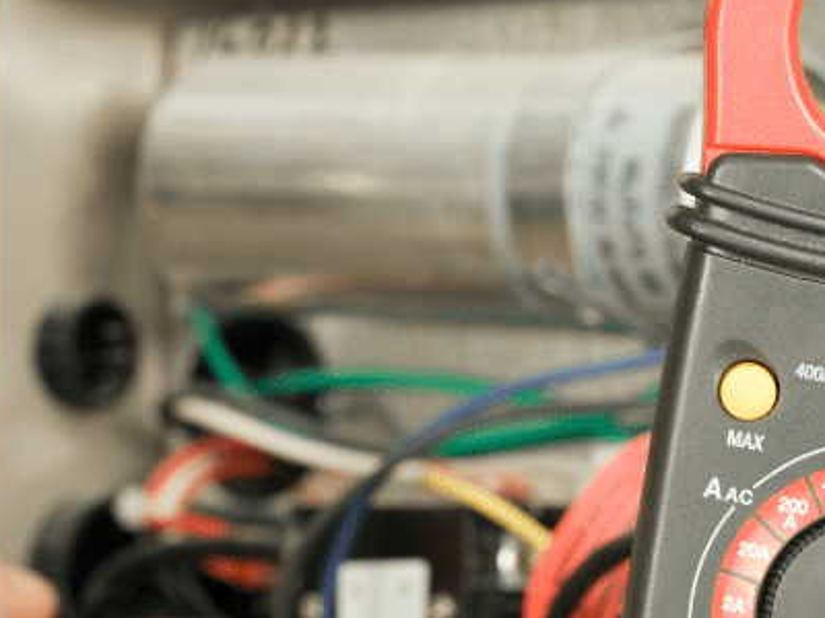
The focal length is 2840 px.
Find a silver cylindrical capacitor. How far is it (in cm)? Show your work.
Pixel: (427, 182)
Edge pixels: (139, 178), (696, 165)
Size in pixels = √((696 − 139)² + (178 − 165)²) = 557 px
Real size ≈ 11.1 cm
Depth = focal length × real size ÷ size in pixels = 2840 × 11.1 ÷ 557 = 56.6 cm
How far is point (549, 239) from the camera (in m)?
0.555
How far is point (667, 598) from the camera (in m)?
0.407
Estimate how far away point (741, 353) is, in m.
0.405
